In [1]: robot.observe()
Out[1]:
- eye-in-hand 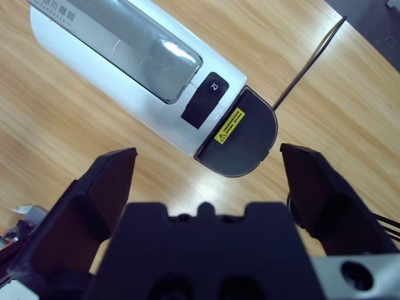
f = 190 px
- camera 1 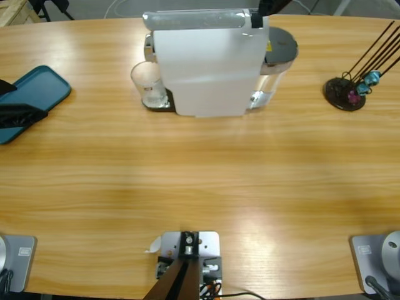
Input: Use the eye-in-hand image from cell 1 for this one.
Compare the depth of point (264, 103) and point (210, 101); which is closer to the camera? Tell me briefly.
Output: The closer one is point (210, 101).
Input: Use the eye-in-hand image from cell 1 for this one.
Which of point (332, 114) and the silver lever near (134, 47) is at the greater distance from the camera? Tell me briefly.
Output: I'd go with point (332, 114).
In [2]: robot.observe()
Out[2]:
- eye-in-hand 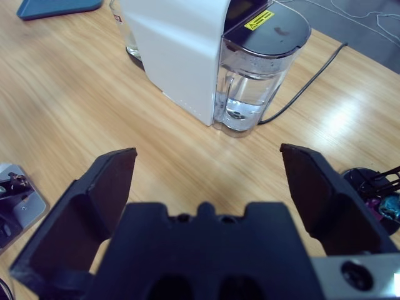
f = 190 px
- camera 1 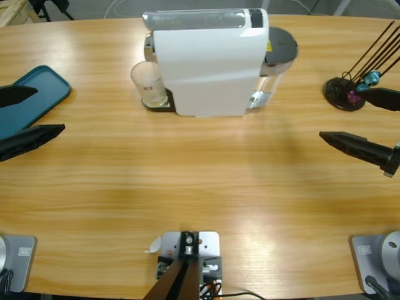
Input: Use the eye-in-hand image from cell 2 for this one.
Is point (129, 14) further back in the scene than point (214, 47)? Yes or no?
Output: Yes.
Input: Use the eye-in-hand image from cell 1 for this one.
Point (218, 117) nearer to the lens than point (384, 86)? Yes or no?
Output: Yes.
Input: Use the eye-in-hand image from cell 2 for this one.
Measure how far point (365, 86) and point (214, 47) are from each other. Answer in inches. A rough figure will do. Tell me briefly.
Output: That's roughly 16 inches.
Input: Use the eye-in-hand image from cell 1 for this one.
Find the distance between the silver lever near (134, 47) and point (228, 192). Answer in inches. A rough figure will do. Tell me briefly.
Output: I get 12 inches.
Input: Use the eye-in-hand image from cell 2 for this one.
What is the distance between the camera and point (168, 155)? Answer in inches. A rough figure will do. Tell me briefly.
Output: Maybe 13 inches.
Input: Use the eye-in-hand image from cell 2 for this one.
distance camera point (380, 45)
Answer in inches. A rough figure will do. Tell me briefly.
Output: 65 inches from the camera.
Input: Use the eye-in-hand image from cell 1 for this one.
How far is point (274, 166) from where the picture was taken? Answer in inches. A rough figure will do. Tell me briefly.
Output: About 16 inches from the camera.
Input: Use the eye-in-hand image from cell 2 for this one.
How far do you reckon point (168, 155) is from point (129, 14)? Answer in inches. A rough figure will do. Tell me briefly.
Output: ~9 inches
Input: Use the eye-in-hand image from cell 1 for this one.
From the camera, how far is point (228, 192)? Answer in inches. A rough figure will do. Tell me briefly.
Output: Depth: 16 inches.
